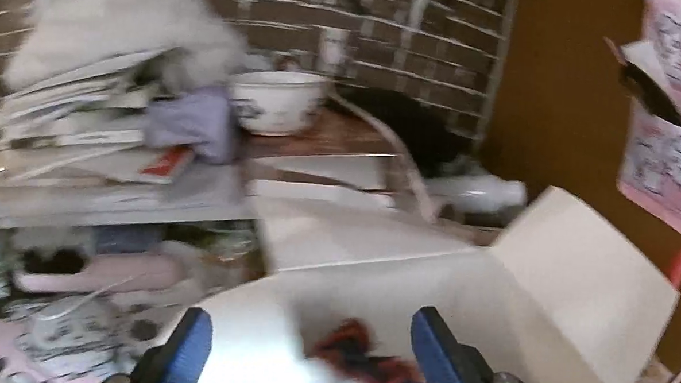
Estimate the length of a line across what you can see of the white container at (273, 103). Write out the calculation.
Real size ~ 9.8 cm
Edge pixels: (233, 103), (322, 103)
Size in the image = 322 - 233 = 89 px
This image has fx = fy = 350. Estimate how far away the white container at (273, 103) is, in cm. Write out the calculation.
Depth = focal length * real size / size in the image = 350 * 9.8 / 89 = 38.5 cm
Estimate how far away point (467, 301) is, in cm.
23.2
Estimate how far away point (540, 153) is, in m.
0.508
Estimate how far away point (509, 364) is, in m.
0.192
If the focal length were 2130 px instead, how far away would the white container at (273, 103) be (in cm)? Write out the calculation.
Depth = focal length * real size / size in the image = 2130 * 9.8 / 89 = 234.5 cm
